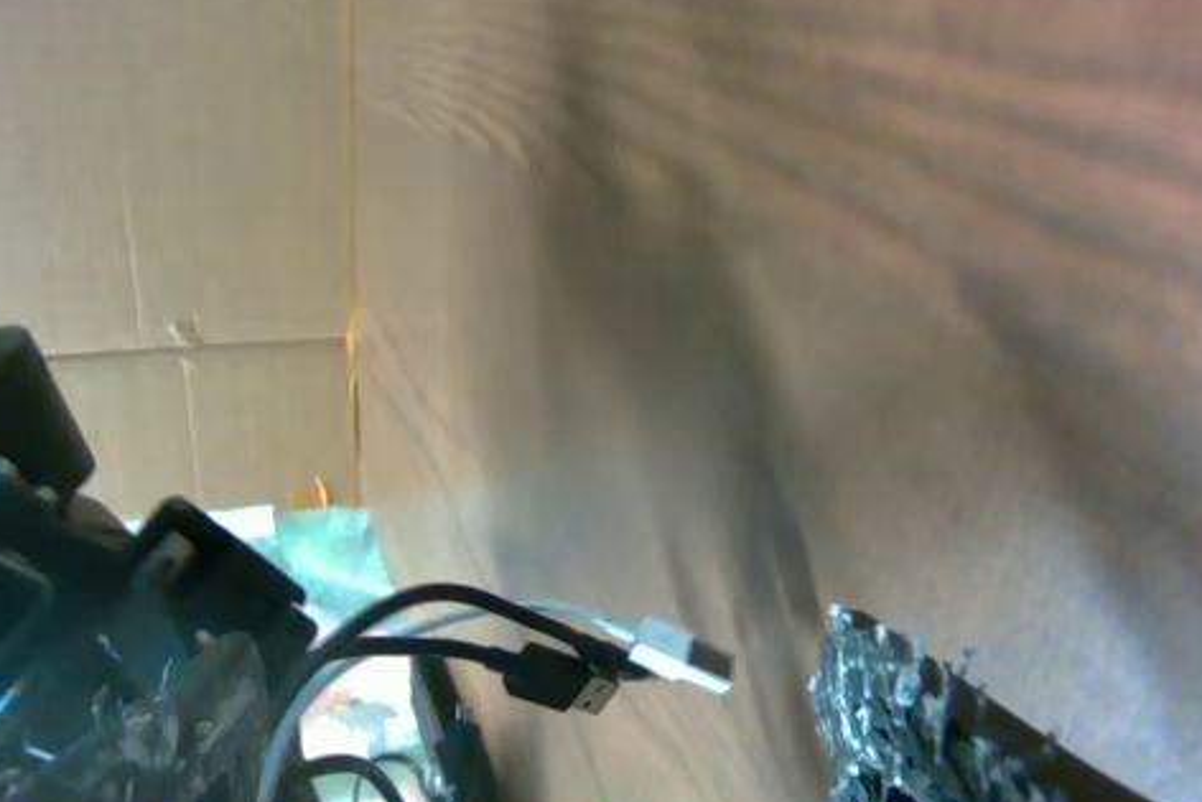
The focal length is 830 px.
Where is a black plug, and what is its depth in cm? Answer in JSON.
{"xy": [556, 681], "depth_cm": 19.3}
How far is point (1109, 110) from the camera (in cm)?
13.1
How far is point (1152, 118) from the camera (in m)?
0.12
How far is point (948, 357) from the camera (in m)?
0.17
